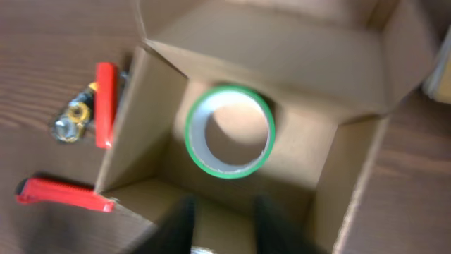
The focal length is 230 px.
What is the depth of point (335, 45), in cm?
19.6
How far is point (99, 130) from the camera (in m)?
0.27
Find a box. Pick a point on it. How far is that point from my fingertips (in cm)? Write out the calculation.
Where the fingertips would meet: pixel (222, 209), depth ≈ 9.5 cm
Box: pixel (334, 69), depth ≈ 17.2 cm
Forward = object depth - fingertip depth = 17.2 - 9.5 = 7.7 cm
Right of the fingertips ≈ 8.4 cm
Down from the fingertips ≈ -7.7 cm
Straight-line distance = √(forward² + right² + down²) = √(7.7² + 8.4² + (-7.7)²) = 13.8 cm
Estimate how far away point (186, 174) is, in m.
0.28
